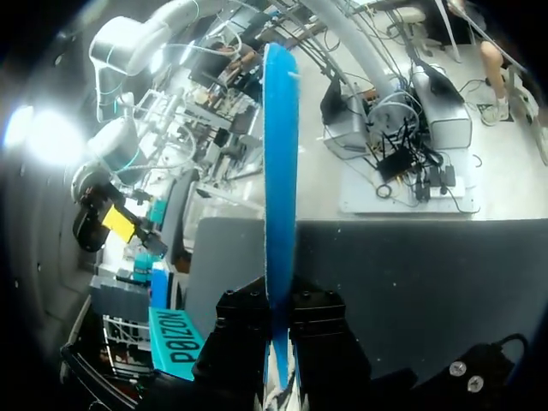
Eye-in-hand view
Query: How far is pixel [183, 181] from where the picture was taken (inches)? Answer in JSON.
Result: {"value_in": 54.2}
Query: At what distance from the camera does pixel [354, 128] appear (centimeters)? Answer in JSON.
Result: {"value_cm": 75.4}
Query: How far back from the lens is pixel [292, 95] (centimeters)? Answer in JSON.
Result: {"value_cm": 4.7}
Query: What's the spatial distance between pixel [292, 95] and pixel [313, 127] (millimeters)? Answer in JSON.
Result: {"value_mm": 1590}
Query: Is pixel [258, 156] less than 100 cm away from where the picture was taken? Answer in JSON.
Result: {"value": false}
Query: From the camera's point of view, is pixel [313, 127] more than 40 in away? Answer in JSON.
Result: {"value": true}
